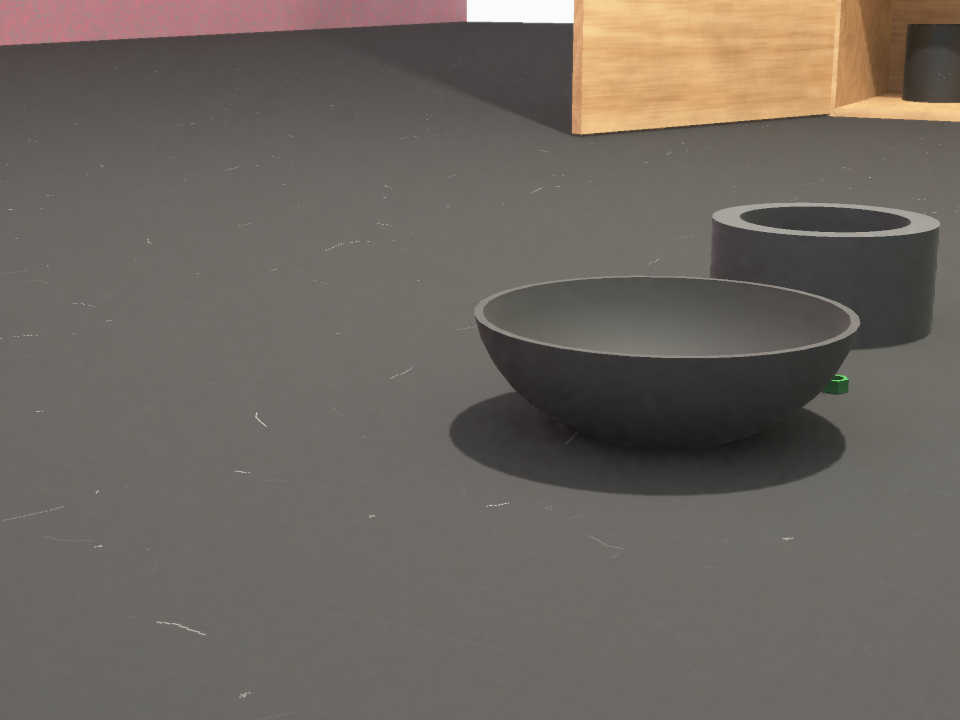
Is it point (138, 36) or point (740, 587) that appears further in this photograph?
point (138, 36)

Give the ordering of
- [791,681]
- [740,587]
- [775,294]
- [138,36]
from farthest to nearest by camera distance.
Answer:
[138,36]
[775,294]
[740,587]
[791,681]

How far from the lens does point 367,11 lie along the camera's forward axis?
4879 mm

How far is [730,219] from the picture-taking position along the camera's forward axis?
2.246 feet

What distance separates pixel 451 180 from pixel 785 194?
0.844 ft

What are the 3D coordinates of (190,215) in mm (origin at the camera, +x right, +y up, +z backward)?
(-192, 96, -1009)

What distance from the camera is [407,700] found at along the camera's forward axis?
33.3cm

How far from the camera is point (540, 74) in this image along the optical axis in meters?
2.482

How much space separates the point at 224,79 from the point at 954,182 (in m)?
1.427

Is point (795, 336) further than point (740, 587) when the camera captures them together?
Yes

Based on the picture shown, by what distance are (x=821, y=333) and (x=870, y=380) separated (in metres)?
0.065

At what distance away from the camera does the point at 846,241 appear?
639 mm

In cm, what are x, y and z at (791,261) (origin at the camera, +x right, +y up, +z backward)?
(13.3, 4.2, -64.7)

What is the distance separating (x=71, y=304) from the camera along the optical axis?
734mm

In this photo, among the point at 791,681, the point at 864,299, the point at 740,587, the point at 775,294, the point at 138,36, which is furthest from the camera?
the point at 138,36

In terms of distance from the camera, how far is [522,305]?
56.7 cm

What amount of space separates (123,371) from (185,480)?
0.145m

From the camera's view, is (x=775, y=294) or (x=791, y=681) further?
(x=775, y=294)

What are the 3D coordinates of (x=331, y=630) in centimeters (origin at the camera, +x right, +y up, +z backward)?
(-3.6, -6.6, -36.8)

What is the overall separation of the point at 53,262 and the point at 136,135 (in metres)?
0.704

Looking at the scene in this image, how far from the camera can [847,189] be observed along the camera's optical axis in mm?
1138

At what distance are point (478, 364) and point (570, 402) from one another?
13.7 centimetres

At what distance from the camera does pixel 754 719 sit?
1.065ft
